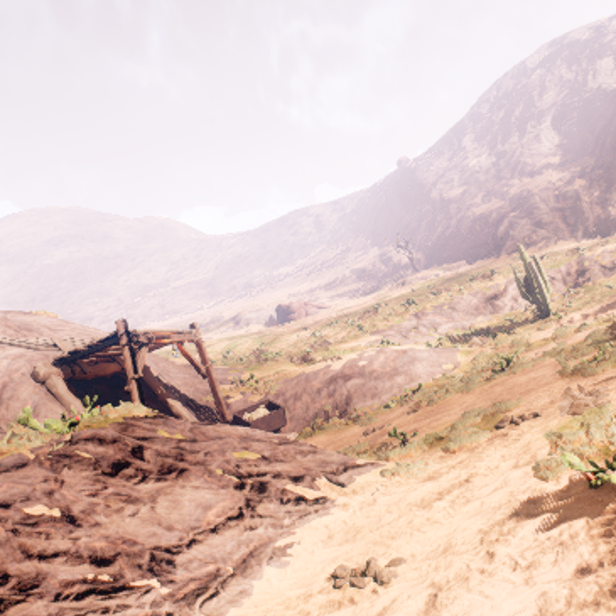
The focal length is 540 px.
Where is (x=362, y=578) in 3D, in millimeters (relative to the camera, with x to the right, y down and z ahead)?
(578, 2648, 5806)

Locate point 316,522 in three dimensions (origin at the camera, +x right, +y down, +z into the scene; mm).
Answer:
(162, 2797, 7703)

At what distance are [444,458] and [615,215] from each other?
163 ft

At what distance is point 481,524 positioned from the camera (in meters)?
6.01

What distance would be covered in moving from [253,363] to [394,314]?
515 inches

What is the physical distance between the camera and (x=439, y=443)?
1079cm

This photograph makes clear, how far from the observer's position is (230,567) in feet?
22.0

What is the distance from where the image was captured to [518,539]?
5.28 meters

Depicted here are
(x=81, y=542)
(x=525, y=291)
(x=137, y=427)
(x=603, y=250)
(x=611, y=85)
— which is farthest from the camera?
(x=611, y=85)

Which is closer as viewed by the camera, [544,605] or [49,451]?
[544,605]

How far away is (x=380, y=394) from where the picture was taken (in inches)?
811

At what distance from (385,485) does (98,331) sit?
17057 mm

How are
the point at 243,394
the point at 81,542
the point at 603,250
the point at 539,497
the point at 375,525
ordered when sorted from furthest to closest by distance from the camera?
the point at 603,250 > the point at 243,394 > the point at 375,525 > the point at 81,542 > the point at 539,497

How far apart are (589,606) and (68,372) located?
14934mm

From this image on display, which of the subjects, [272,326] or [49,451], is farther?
[272,326]

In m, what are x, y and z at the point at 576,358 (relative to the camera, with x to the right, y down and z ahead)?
(7.03, 1.28, 13.81)

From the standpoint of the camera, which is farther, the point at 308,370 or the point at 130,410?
the point at 308,370

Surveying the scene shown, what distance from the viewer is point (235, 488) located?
810 cm

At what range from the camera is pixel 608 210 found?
167 feet

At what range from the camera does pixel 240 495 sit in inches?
315

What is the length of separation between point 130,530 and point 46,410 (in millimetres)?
8455

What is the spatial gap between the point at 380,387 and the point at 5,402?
39.7 ft

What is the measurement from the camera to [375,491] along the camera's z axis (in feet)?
27.5
